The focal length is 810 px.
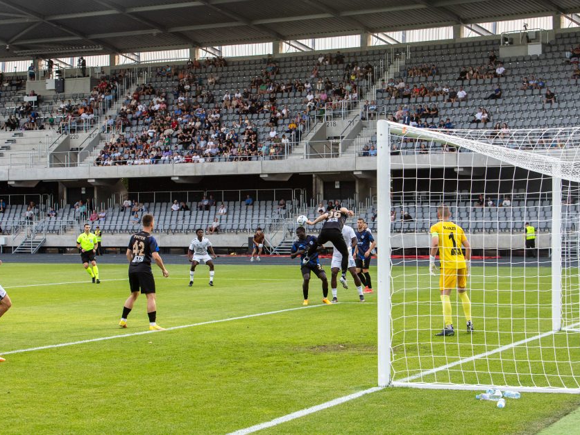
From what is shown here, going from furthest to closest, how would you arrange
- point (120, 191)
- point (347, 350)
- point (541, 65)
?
point (120, 191)
point (541, 65)
point (347, 350)

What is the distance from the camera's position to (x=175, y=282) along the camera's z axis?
26.8 metres

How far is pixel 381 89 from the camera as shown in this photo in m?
48.3

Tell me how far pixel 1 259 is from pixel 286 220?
1597 cm

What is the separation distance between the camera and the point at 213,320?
15.3 metres

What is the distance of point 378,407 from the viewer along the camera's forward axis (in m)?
7.63

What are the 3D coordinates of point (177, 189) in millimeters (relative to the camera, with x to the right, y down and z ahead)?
(-7252, -1796, 52096)

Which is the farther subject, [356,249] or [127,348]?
[356,249]

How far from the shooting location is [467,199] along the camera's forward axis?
3593 centimetres

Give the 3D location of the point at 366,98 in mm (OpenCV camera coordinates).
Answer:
(4621, -7196, 48748)

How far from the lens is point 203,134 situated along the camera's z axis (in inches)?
1992

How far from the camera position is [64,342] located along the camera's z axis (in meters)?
12.4

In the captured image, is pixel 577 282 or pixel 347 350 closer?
pixel 347 350

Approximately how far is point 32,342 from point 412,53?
4129cm

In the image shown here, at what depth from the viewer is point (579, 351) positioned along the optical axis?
1102 cm

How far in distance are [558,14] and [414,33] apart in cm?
894

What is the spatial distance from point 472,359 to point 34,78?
2200 inches

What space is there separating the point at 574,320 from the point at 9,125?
4991 cm

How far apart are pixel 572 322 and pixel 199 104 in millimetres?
41591

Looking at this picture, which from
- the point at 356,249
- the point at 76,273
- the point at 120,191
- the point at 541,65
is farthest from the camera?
the point at 120,191

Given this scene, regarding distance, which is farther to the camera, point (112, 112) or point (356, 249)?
point (112, 112)

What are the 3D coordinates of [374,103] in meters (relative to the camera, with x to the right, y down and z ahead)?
(5.00, -6.70, 47.60)

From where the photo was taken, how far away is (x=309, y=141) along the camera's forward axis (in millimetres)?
46716
